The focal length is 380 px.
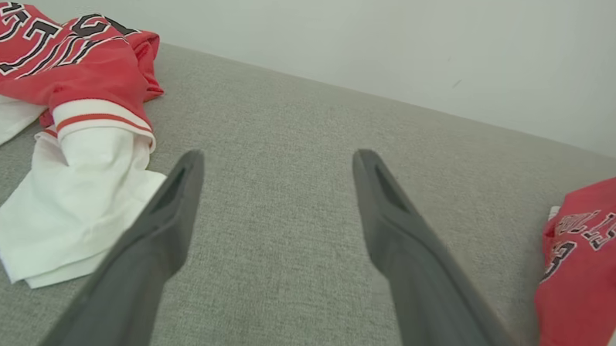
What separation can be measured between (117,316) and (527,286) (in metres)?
0.251

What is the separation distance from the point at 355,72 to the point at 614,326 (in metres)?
0.495

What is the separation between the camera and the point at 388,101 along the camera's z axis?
45.3 centimetres

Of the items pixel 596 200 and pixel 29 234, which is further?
pixel 596 200

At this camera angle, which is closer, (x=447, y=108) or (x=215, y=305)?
(x=215, y=305)

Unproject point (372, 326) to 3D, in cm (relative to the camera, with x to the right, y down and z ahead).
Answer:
(3.2, 7.6, 19.3)

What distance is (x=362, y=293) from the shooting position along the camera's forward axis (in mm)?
205

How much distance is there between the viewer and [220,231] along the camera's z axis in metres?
0.209

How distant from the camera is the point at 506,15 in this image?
0.576 metres

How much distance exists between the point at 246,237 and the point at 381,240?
0.141 meters

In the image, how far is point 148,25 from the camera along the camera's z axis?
0.558m

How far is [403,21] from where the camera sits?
22.64 inches

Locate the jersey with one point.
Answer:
(49, 59)

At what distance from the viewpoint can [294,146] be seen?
0.959 feet

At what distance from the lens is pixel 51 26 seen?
0.259 m

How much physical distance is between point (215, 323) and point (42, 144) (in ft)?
0.494

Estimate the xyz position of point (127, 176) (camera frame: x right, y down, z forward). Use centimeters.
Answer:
(-10.1, 0.2, 20.0)

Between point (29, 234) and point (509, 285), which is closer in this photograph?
point (29, 234)
